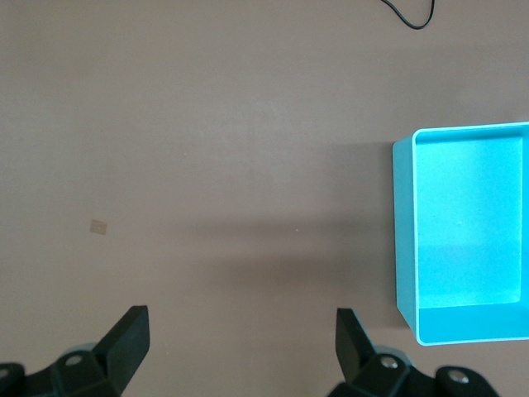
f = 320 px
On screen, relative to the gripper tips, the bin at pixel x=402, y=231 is higher.
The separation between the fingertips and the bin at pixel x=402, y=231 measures 41.7 cm.
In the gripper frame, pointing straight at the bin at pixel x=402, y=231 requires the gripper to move down.
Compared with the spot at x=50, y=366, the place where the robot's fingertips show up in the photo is higher.
